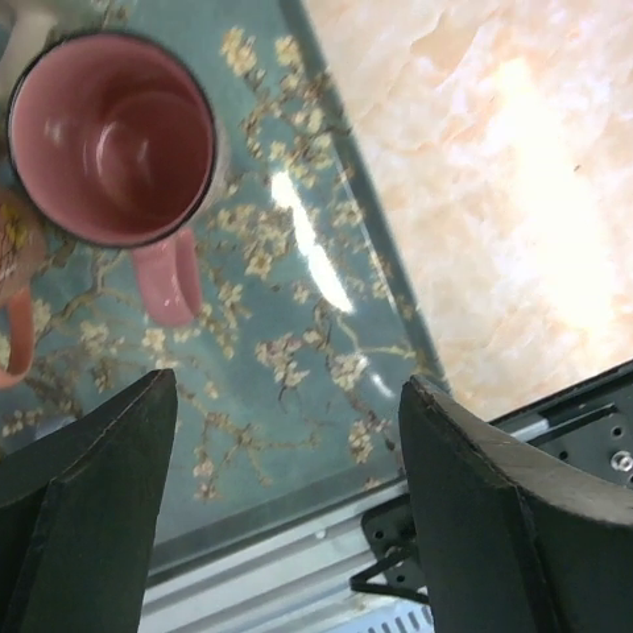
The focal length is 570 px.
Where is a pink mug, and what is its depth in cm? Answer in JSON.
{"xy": [119, 148], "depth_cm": 34.0}
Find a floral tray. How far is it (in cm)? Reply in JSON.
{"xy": [302, 350], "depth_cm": 37.6}
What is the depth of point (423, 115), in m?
0.350
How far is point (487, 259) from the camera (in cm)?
37.1
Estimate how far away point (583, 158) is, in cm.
35.9
